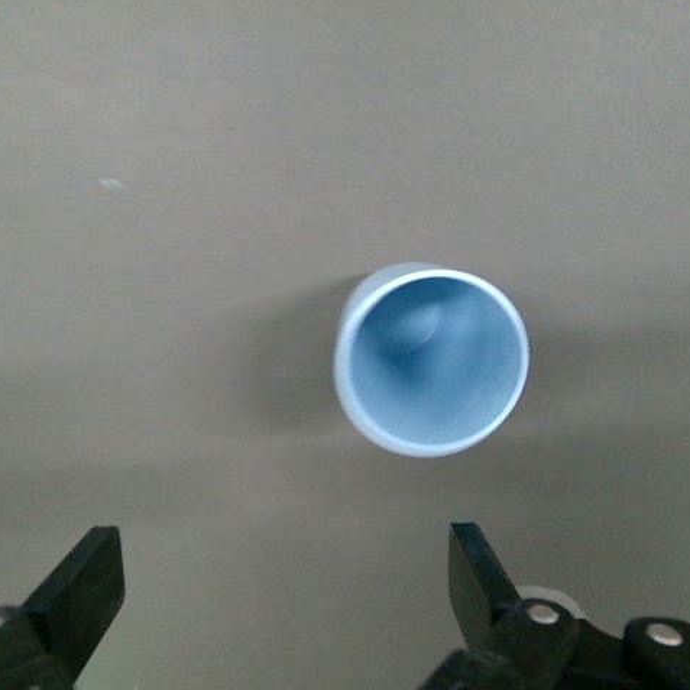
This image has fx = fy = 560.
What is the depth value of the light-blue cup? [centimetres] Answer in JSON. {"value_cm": 31.8}
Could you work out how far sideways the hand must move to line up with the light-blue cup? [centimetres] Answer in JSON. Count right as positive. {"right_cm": 7.2}
